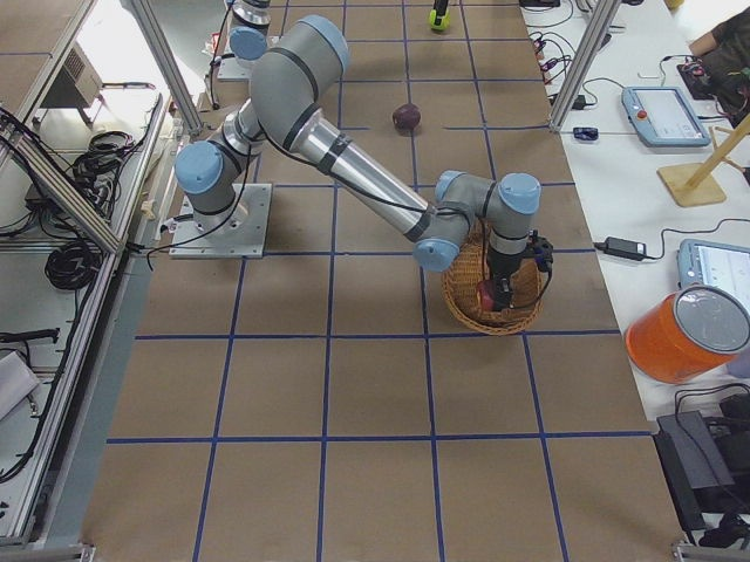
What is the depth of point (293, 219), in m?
1.245
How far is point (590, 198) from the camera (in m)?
1.371
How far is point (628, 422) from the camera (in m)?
0.958
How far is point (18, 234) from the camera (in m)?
1.995
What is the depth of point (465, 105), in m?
1.478
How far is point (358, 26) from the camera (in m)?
1.710
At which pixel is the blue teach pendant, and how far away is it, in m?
(662, 116), 1.514 m
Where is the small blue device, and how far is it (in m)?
(579, 132), 1.495 m
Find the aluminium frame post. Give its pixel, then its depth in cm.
(600, 25), 110.1 cm
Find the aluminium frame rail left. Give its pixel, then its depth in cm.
(40, 168), 152.9 cm
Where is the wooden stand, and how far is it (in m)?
(689, 184), 1.374 m
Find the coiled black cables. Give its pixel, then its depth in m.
(70, 265), 1.992 m
